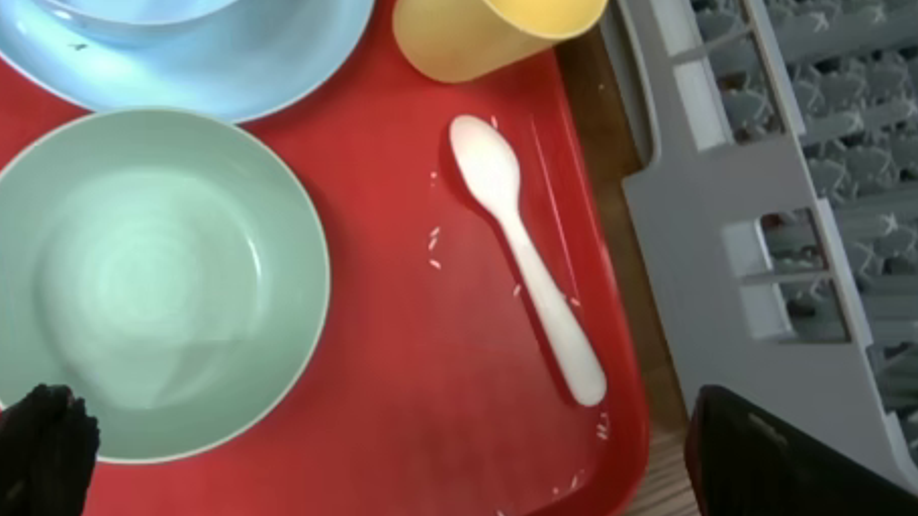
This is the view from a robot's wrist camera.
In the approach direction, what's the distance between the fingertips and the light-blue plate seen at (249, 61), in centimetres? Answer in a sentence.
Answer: For the fingertips to be even with the light-blue plate seen at (249, 61), the arm must advance 21.8 cm.
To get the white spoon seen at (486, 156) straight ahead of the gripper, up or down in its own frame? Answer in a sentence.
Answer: To aim directly at the white spoon seen at (486, 156), the end effector must shift, in its own frame, down.
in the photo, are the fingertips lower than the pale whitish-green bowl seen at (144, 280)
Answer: Yes.
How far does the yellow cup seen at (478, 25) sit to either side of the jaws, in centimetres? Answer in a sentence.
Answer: Taken left-right from the claw, the yellow cup seen at (478, 25) is located 3.6 cm to the right.
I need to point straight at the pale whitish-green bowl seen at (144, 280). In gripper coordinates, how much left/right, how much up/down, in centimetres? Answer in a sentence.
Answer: The alignment correction needed for the pale whitish-green bowl seen at (144, 280) in the gripper frame is 9.7 cm to the left and 7.4 cm down.
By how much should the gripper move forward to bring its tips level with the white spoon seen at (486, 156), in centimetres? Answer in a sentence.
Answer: The forward offset of the white spoon seen at (486, 156) from the gripper's fingertips along the gripper's pointing direction is 23.2 cm.
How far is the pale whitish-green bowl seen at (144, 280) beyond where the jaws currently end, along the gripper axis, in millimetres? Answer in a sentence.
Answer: For the fingertips to be even with the pale whitish-green bowl seen at (144, 280), the arm must advance 146 mm.
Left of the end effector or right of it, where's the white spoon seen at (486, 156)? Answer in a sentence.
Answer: The side of the gripper that the white spoon seen at (486, 156) is on is the right.
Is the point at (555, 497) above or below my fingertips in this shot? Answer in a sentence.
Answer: The point at (555, 497) appears below the fingertips in the shot.
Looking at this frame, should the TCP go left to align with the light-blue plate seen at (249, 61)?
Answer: Yes
